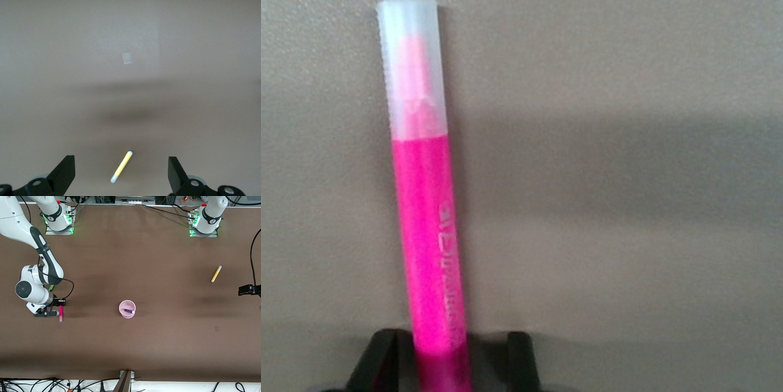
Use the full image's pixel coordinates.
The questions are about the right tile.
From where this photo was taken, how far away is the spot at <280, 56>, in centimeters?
13.3 centimeters

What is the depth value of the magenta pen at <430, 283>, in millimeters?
138 millimeters

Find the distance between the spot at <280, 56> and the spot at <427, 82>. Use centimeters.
4.4 centimeters

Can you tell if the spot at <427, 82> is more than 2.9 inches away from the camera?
Yes

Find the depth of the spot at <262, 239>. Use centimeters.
14.6 centimeters

